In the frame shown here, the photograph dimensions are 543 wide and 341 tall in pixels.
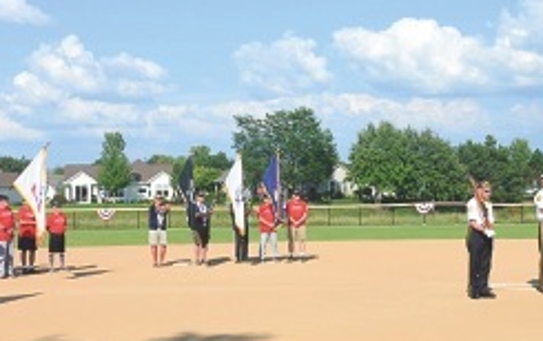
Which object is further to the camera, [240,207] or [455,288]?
[240,207]

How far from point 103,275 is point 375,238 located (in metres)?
19.8

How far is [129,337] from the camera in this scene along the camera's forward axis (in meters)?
12.8

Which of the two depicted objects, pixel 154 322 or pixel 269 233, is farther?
pixel 269 233

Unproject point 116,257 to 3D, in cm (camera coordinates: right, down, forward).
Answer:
(-479, 271, 2974)

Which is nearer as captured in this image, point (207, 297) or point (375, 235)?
point (207, 297)

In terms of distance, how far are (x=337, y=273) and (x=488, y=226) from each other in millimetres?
6401

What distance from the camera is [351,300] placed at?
1696 centimetres

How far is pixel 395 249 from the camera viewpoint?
3269cm

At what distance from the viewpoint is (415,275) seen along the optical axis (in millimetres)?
21956

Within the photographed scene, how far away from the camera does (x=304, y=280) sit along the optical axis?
21057 mm

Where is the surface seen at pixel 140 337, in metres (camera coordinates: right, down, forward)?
(-1.73, 2.22, 12.76)

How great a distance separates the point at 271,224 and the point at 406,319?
40.4ft

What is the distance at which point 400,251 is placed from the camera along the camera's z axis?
3131cm

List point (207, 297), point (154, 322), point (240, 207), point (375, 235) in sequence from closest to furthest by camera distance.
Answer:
point (154, 322) → point (207, 297) → point (240, 207) → point (375, 235)

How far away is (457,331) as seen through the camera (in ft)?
42.6

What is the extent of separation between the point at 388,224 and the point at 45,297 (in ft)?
120

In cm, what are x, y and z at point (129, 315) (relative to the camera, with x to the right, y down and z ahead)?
(-223, 228, 1515)

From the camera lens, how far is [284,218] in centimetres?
2899

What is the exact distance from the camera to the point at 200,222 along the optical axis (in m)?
25.0

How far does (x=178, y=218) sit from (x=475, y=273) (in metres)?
46.4

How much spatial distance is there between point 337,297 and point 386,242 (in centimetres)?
2026

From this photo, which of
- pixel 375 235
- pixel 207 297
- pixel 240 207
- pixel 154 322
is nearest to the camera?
pixel 154 322
